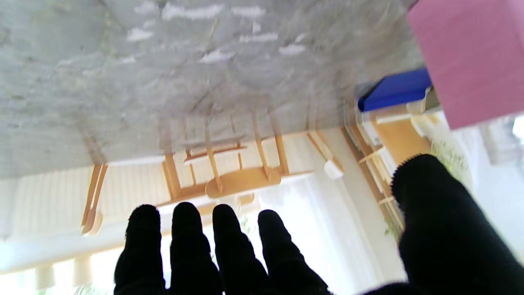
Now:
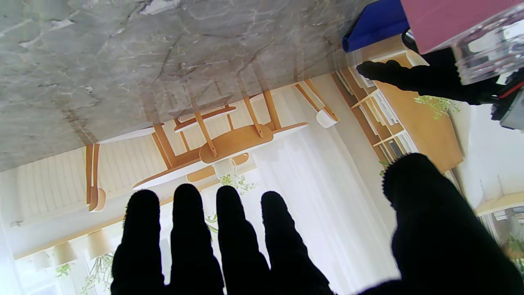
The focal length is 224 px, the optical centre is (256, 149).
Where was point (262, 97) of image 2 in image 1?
[274, 141]
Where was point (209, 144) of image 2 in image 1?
[217, 180]
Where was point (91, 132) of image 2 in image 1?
[105, 153]
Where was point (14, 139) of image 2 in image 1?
[31, 151]
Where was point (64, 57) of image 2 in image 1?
[114, 87]
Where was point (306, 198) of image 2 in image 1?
[308, 250]
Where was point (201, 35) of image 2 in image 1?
[240, 83]
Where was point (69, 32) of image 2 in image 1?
[129, 67]
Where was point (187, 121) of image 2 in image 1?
[198, 154]
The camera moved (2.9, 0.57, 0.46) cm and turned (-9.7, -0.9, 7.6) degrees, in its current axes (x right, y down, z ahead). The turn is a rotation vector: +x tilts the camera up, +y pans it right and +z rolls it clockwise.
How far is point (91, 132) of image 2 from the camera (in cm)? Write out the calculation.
Match in image 1: (105, 153)
Lens distortion: small
Corrected for the turn = (105, 153) rotated by (9.7, 0.9, -7.6) degrees = (109, 135)
Parallax in x = 109 − 91 = 18 px
Pixels from centre = 109 − 256 = -147 px
Depth = (focal length × move right − pixels from centre × move ahead) / parallax = (224 × 2.9 − (-147) × 0.46) / 18 = (649.6 − (-67.62)) / 18 = 717.22 / 18 = 39.8 cm
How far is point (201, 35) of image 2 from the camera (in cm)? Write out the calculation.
Match in image 1: (240, 83)
Lens distortion: small
Corrected for the turn = (240, 83) rotated by (9.7, 0.9, -7.6) degrees = (231, 42)
Parallax in x = 231 − 201 = 30 px
Pixels from centre = 231 − 256 = -25 px
Depth = (focal length × move right − pixels from centre × move ahead) / parallax = (224 × 2.9 − (-25) × 0.46) / 30 = (649.6 − (-11.5)) / 30 = 661.1 / 30 = 22.0 cm
